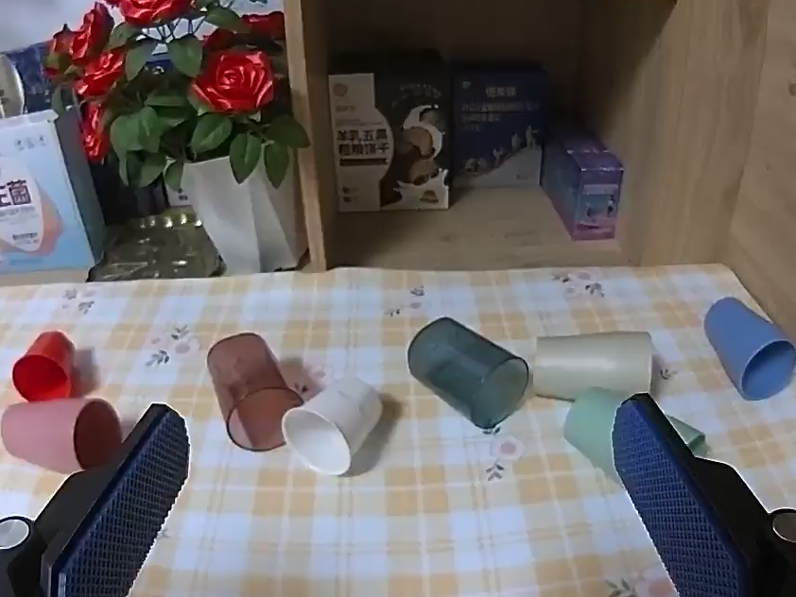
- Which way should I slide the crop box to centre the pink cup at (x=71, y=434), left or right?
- left
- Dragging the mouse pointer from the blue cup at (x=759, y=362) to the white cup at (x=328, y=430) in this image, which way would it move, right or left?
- left
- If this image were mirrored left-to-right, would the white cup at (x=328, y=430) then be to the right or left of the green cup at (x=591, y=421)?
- right
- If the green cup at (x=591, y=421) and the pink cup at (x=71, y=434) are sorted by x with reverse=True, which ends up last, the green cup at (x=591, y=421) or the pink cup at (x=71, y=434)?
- the pink cup
